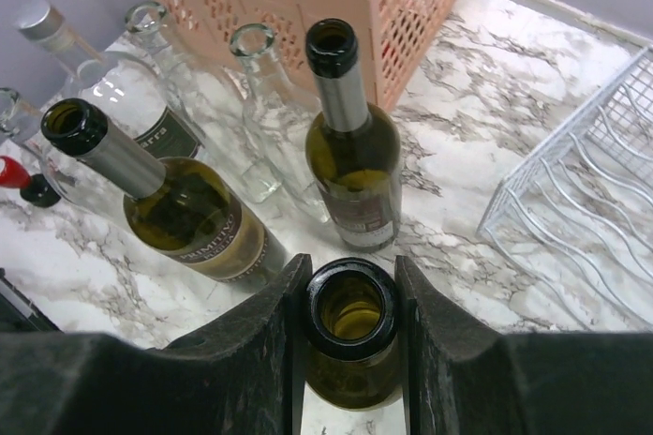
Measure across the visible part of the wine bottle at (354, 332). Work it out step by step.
Actual size ≈ 2.5 cm
Opposite edges: (306, 334), (395, 332)
Size in pixels = √((395 - 306)² + (334 - 332)²) = 89 px
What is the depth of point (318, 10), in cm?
38.7
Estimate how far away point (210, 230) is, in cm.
30.1
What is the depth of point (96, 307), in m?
0.466
